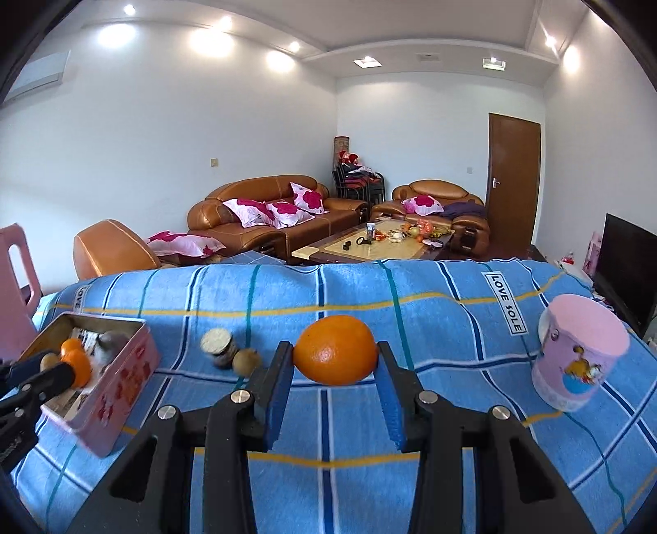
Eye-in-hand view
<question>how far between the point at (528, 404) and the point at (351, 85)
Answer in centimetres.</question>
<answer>about 492cm</answer>
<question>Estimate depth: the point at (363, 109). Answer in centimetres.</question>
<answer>about 358cm</answer>
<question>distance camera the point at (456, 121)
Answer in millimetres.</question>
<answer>about 2976mm</answer>
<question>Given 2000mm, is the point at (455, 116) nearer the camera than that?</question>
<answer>no</answer>
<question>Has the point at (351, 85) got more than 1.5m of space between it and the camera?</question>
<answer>yes</answer>
